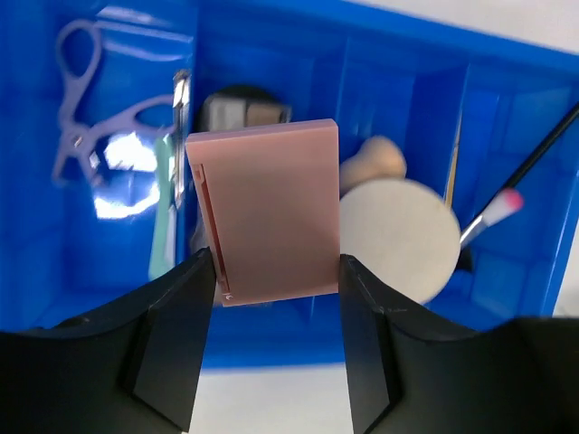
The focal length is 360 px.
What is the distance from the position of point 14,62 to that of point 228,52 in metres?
0.11

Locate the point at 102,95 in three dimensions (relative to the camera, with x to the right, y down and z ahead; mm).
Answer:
(-117, -78, 220)

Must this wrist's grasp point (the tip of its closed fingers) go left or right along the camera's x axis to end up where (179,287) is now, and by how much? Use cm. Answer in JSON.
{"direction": "left", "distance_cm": 2.6}

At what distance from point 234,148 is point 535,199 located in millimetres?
240

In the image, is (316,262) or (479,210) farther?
(479,210)

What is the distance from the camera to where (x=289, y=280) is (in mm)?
149

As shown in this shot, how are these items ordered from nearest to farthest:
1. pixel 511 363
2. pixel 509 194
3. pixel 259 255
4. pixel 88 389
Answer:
1. pixel 511 363
2. pixel 88 389
3. pixel 259 255
4. pixel 509 194

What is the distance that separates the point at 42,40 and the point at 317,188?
17.9 centimetres

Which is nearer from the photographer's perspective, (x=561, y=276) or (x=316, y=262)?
(x=316, y=262)

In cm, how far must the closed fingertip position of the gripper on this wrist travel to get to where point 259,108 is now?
10.3

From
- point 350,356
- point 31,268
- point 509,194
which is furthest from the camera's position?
point 509,194

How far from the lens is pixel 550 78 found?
222 millimetres

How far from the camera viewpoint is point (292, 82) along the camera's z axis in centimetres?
24.5

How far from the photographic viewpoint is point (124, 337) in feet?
0.23

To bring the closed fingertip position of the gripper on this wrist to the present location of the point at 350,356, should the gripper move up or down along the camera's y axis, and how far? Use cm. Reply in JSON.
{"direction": "down", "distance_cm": 2.7}

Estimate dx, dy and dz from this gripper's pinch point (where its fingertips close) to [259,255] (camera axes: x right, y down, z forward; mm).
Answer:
(-6, -3, -8)

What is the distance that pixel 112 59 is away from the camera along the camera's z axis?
0.22 metres

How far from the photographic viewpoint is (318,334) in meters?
0.23

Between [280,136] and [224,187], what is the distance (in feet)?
0.09

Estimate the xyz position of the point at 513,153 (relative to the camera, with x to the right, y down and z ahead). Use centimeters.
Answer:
(17.5, -5.2, 27.4)

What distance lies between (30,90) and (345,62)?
16.6 centimetres

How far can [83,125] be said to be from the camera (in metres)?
0.22

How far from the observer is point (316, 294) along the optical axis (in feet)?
0.51

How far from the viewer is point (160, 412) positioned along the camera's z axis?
3.46 inches

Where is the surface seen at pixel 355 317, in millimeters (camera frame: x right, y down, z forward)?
(19, 29, 105)

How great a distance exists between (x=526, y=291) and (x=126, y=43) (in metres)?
0.32

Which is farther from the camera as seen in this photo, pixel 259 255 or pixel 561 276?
pixel 561 276
